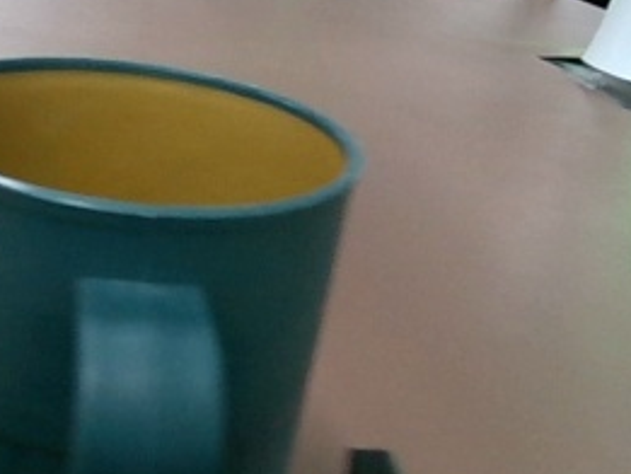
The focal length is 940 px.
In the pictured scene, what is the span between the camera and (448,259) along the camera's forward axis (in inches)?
14.72

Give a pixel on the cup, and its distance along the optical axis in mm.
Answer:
(122, 267), 121 mm

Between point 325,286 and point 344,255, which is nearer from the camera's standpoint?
point 325,286

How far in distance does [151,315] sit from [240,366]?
0.075 ft

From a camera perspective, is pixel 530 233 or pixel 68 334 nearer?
pixel 68 334

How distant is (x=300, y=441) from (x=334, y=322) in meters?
0.069

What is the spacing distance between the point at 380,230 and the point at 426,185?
0.252ft

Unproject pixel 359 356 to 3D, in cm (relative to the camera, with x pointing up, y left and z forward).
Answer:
(-3.5, -1.2, 28.9)

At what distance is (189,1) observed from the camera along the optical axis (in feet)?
2.677

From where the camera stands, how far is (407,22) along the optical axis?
901 millimetres

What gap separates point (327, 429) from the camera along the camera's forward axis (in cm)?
25.1

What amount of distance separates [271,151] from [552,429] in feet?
0.451

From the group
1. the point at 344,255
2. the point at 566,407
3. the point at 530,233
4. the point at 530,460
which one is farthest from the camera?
the point at 530,233

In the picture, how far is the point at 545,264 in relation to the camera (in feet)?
1.271

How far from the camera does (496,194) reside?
18.09 inches

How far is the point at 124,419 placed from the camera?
11.2 centimetres

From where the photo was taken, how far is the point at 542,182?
1.607 feet

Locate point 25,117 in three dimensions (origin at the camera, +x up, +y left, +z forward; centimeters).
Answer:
(2.3, 5.7, 17.8)
